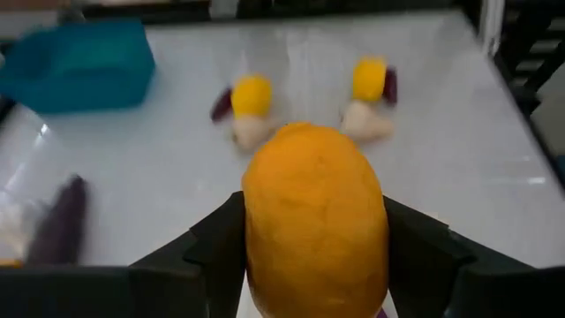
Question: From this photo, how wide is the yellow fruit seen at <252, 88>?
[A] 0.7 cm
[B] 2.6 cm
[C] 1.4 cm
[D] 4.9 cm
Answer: [D] 4.9 cm

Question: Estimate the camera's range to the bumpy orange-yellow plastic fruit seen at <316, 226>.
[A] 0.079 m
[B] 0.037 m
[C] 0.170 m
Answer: [A] 0.079 m

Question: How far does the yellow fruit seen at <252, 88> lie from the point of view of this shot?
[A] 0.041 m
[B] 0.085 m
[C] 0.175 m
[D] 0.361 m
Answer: [D] 0.361 m

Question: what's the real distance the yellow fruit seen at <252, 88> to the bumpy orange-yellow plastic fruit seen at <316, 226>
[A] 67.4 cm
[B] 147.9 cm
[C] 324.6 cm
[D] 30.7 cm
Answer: [D] 30.7 cm

